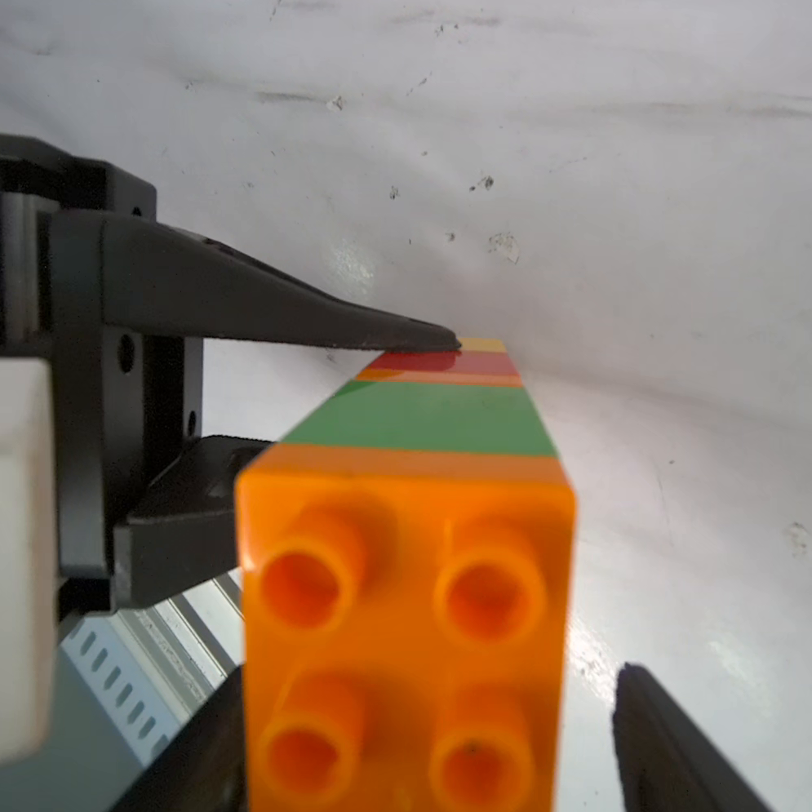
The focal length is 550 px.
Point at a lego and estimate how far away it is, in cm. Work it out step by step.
Pixel: (410, 669)
Edge pixels: (246, 622), (565, 622)
Apparent span = 565 - 246 = 319 px
Actual span ~ 3.4 cm
Depth = focal length * actual span / apparent span = 550 * 3.4 / 319 = 5.9 cm
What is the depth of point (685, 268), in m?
0.19
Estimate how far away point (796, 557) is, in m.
0.18
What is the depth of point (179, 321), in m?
0.10
